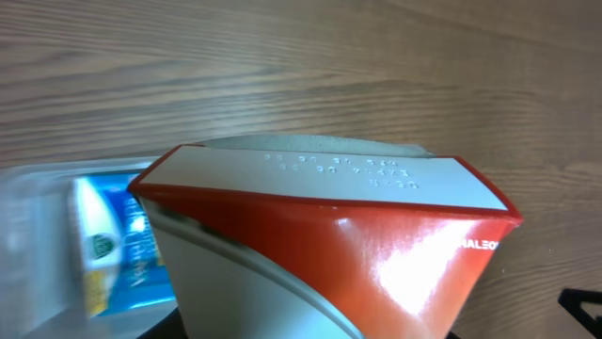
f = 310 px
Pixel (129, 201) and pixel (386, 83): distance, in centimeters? Approximately 31.3 cm.
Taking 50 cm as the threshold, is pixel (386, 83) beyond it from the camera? Nope.
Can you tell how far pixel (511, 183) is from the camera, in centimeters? Approximately 47.2 cm.
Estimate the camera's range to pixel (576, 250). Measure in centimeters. Approximately 53.6 cm.
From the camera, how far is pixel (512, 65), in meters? Approximately 0.472 m.
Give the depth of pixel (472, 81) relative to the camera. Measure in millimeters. Approximately 441 mm.
